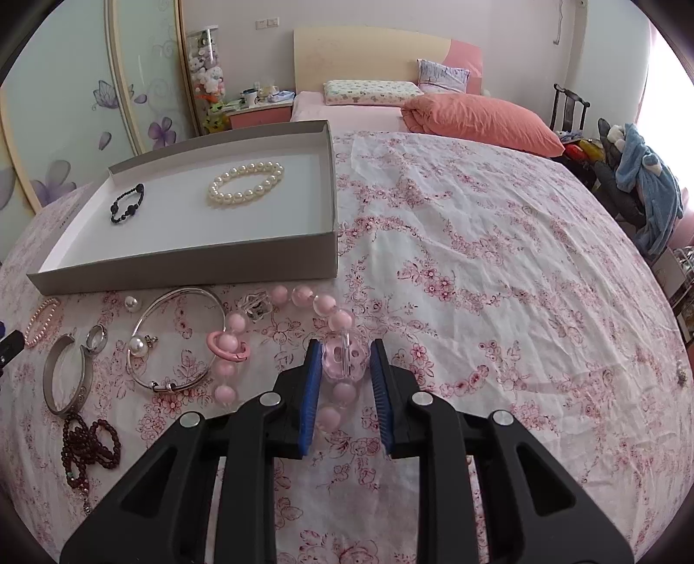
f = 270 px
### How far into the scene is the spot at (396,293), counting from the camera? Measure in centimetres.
I'd estimate 15.1 cm.

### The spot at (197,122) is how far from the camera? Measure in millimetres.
It's roughly 1677 mm from the lens.

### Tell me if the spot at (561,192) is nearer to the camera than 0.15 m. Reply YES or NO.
NO

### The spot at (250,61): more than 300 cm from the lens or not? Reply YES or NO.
NO

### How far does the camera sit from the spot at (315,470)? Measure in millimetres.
The spot at (315,470) sits about 92 mm away.

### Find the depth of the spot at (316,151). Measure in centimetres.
Somewhere near 26.4 cm.

